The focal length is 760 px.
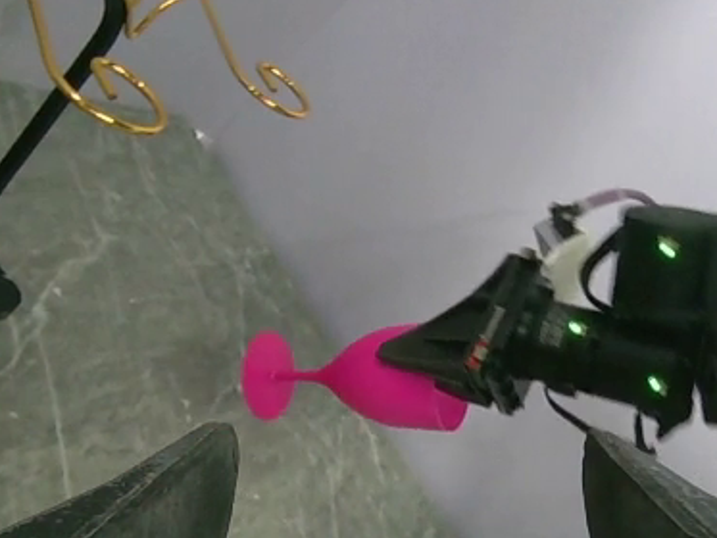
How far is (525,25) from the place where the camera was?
855 millimetres

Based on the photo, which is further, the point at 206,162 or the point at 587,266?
the point at 206,162

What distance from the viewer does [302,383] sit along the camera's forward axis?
0.846m

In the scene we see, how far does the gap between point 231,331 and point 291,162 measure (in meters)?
0.289

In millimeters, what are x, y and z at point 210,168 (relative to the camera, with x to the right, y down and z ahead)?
(-189, -128, 1003)

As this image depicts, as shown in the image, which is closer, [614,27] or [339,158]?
[614,27]

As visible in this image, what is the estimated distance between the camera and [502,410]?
51.7cm

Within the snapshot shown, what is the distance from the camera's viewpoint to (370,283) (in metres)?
0.962

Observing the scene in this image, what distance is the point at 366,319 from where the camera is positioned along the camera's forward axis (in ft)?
3.169

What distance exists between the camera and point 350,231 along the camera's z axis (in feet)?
3.188

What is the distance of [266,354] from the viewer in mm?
640

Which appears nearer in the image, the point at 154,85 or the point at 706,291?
the point at 706,291

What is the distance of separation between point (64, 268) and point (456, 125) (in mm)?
460

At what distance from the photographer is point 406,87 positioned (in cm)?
92.7

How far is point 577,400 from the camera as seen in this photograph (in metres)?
0.837

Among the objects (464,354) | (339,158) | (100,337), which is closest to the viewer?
(464,354)

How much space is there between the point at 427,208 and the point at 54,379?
477 millimetres

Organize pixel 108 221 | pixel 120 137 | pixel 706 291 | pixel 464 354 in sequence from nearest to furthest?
1. pixel 706 291
2. pixel 464 354
3. pixel 108 221
4. pixel 120 137

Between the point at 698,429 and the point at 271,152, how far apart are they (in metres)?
0.631

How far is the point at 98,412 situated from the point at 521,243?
1.614 ft

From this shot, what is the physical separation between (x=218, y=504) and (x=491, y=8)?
32.49 inches

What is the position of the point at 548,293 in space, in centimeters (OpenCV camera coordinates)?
(13.1, 1.6, 51.0)

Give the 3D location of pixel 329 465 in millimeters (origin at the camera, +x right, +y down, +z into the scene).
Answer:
(-30, 209, 786)
